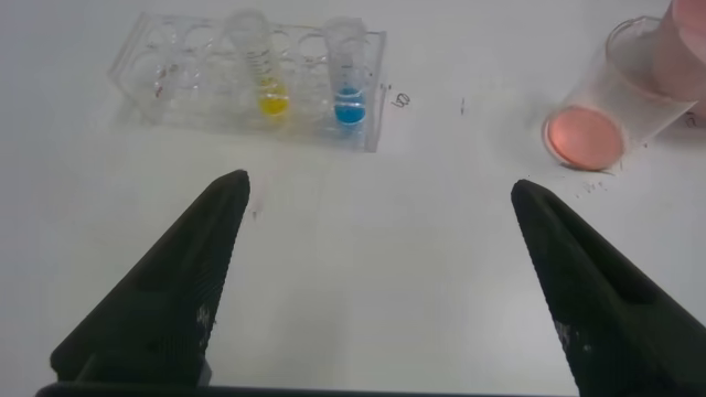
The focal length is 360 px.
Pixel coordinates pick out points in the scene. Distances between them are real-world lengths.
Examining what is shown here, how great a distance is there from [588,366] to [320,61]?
35.6 cm

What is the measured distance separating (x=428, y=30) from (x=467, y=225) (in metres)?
0.24

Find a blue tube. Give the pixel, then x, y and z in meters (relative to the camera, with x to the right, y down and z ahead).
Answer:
(346, 72), at (-0.003, -0.098, 0.268)

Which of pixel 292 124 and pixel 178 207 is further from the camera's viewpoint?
pixel 292 124

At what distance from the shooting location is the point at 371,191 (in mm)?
334

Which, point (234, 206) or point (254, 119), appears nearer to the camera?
point (234, 206)

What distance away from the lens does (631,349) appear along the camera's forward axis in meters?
0.07

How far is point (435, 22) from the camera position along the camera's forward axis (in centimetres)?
41.7

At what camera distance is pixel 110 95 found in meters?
0.40

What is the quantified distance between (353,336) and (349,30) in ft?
0.76

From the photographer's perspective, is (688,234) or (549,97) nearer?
(688,234)

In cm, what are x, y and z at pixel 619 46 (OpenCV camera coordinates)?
(21.4, -12.4, 28.2)

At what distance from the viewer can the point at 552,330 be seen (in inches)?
11.06

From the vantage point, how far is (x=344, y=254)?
312 mm

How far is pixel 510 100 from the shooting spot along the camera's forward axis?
36.8 centimetres

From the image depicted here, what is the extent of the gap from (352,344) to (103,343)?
23.8 centimetres

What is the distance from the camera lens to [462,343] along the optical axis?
28.0 cm

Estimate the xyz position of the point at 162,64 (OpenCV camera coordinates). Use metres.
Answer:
(-0.216, -0.158, 0.408)
